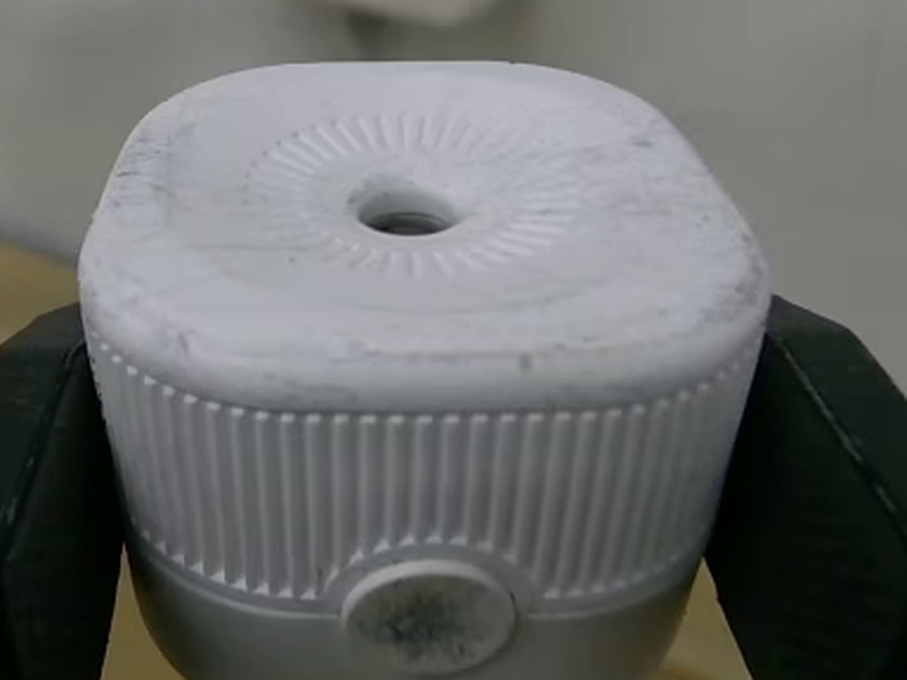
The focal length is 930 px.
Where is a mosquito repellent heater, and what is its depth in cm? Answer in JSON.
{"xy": [416, 357], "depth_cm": 6.1}
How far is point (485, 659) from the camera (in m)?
0.07
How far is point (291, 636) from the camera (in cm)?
7.2
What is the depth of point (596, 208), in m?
0.08
